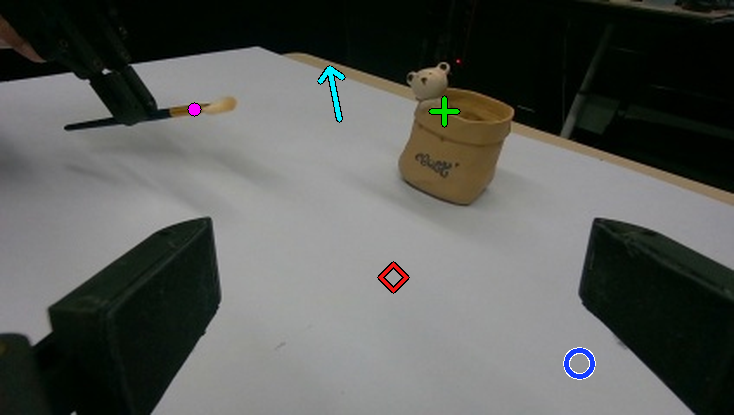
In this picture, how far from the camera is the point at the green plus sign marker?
It's 0.289 m away.

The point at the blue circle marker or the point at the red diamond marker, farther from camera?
The point at the red diamond marker is further away.

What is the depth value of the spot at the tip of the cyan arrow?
Roughly 0.688 m.

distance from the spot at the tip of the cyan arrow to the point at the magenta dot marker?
0.446 m or so.

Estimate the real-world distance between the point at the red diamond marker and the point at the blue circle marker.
Approximately 0.115 m.

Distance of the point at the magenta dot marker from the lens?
Roughly 0.286 m from the viewpoint.

